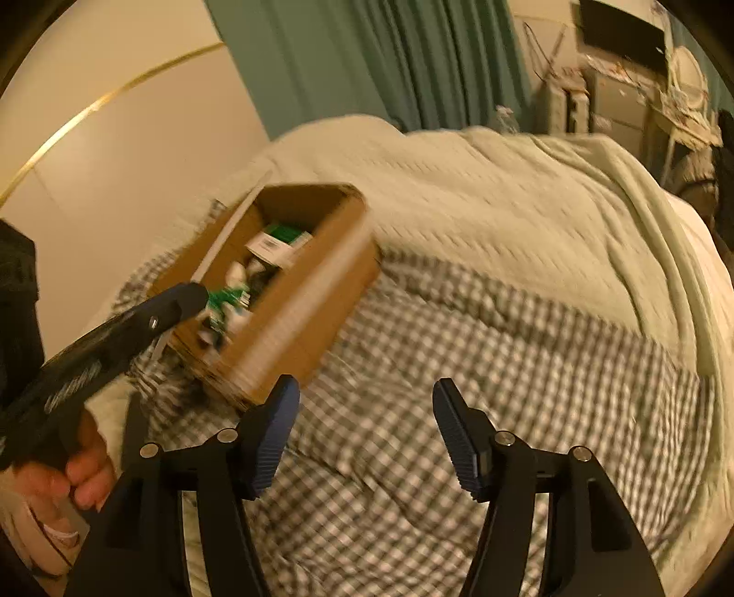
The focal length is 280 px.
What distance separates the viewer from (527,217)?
0.38 m

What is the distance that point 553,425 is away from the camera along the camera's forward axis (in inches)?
9.27

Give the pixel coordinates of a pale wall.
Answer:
(115, 152)

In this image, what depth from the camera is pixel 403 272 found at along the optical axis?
0.38m

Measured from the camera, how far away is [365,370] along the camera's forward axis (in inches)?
12.65

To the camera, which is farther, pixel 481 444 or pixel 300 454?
pixel 300 454

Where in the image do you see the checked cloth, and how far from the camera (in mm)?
(505,368), 289 mm

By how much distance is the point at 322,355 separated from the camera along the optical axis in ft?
1.11

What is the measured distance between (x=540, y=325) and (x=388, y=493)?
9.90 inches

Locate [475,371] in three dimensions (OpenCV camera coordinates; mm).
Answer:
(124, 76, 293)

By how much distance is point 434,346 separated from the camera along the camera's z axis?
0.32 m

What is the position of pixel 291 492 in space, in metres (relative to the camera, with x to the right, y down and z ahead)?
(-0.075, 0.193, 0.233)

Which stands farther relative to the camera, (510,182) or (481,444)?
(510,182)

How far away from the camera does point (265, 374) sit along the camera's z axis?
253mm

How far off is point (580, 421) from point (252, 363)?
35.2 centimetres

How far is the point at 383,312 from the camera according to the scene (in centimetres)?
36.1

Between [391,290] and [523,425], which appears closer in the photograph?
[523,425]

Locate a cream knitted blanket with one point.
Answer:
[482, 198]

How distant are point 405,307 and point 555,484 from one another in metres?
0.30

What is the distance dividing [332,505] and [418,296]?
0.885 ft
